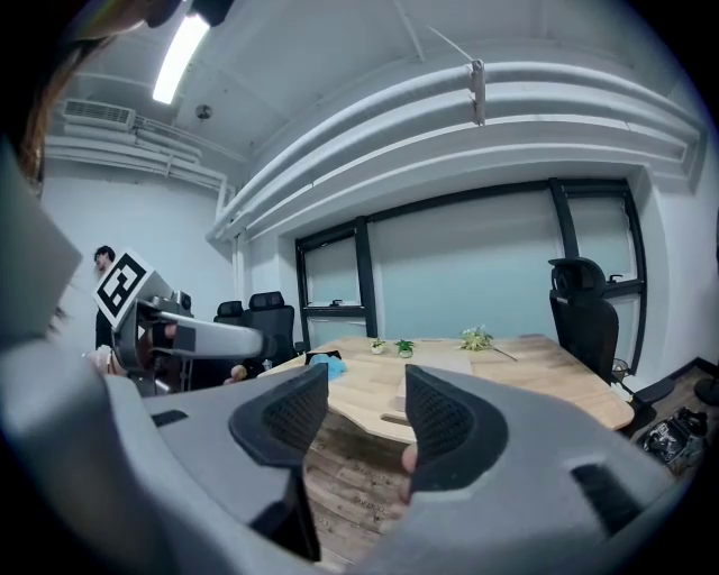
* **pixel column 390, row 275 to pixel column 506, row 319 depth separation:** 0.5 m
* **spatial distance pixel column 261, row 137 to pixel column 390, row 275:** 2.5 m
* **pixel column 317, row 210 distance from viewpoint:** 1.5 m
